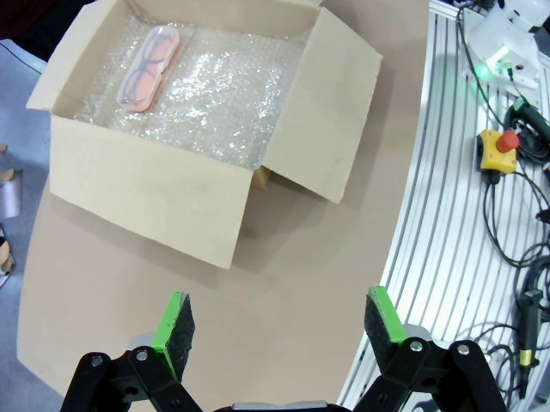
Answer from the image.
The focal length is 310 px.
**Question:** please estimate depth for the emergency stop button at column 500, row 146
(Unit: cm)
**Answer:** 48.0 cm

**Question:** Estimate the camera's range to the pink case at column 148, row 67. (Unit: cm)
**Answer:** 44.6 cm

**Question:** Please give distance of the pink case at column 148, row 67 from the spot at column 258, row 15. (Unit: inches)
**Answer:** 7.7 in

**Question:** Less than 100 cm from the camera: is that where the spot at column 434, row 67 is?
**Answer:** Yes

